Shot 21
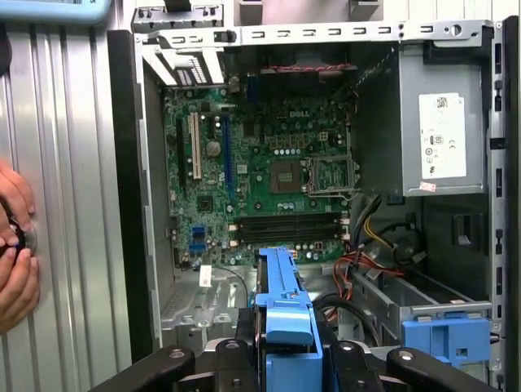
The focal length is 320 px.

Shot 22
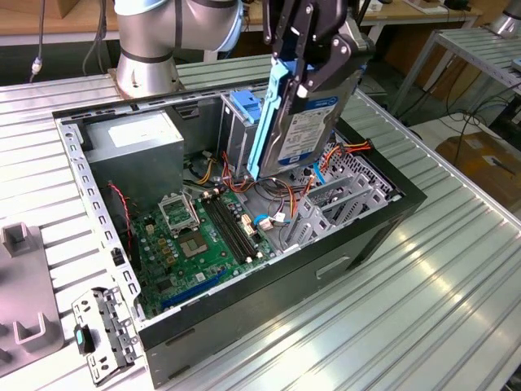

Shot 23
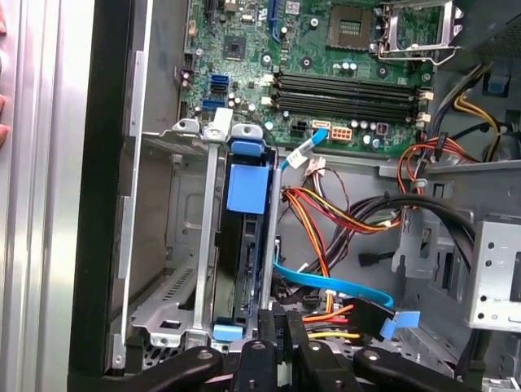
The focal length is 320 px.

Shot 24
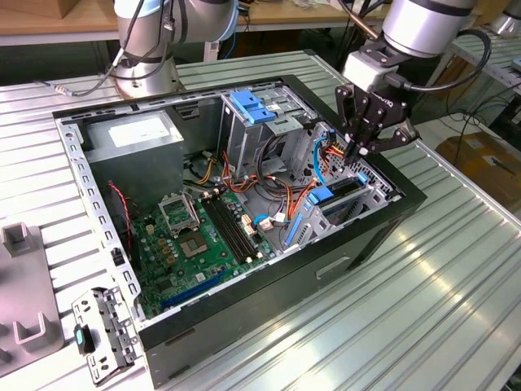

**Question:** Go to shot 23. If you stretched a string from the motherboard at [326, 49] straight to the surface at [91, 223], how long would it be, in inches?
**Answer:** 10.5 inches

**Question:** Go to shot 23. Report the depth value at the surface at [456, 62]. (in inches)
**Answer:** 12.1 inches

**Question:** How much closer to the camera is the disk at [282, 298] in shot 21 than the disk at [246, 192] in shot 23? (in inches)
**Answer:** 1.8 inches

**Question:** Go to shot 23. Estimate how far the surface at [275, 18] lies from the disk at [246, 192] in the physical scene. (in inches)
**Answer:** 8.4 inches

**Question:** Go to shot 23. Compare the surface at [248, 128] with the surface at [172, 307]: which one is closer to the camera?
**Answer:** the surface at [248, 128]

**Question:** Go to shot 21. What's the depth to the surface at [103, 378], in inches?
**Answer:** 18.3 inches

